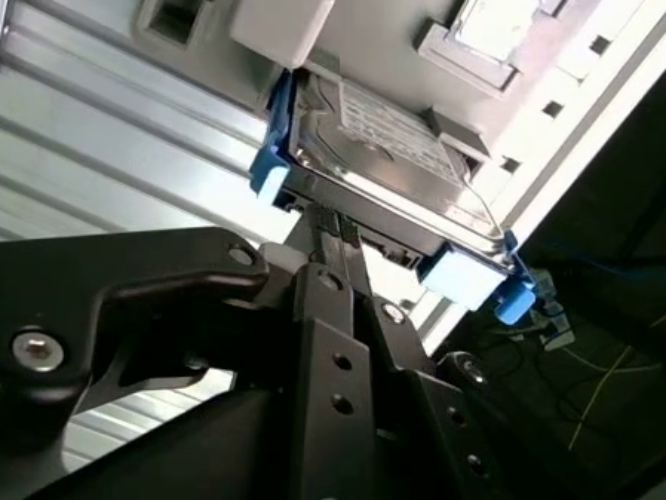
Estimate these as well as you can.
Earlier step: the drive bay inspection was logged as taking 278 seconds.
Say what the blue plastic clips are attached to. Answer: The blue plastic clips are on the ends of the hard drive.
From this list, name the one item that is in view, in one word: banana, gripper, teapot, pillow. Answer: Gripper
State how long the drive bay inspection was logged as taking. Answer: The drive bay inspection was logged as taking 278 seconds.
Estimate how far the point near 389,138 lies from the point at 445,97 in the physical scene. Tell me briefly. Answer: Roughly 0.092 m.
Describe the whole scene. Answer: A black gripper reaches toward a metallic hard drive with blue plastic pieces at its ends. The drive sits against a light grey panel with square holes, and a ridged silvery surface is on the left. The area on the right is dark, with some thin cables visible.
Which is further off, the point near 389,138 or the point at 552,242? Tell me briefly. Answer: I'd go with the point at 552,242.
